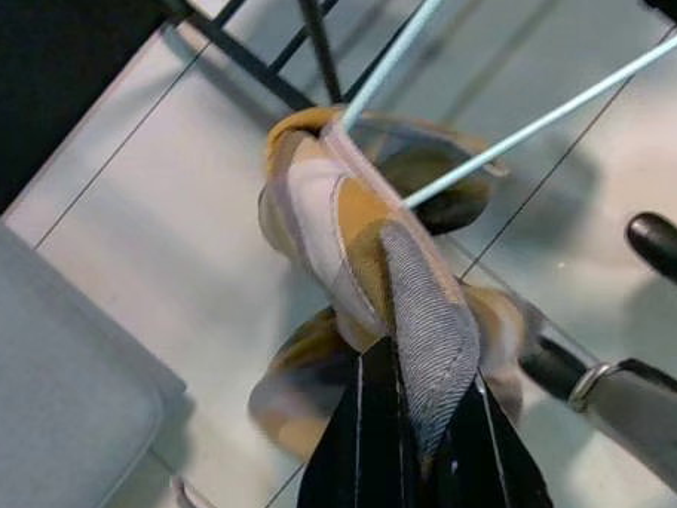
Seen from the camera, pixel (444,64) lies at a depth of 0.93 m.
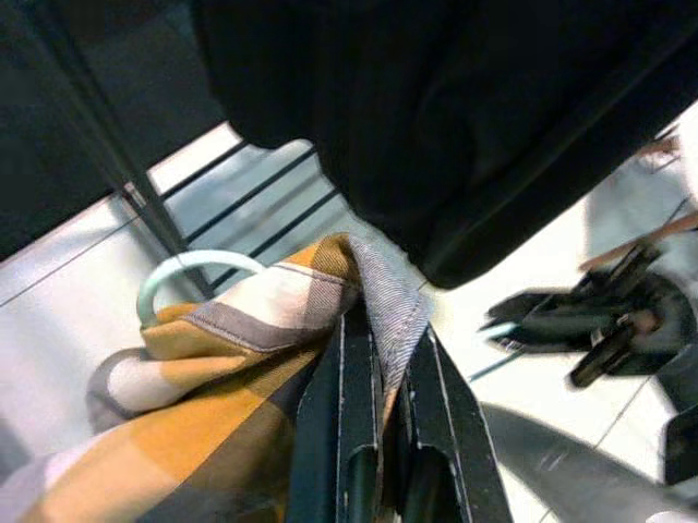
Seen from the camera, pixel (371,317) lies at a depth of 0.09 m.
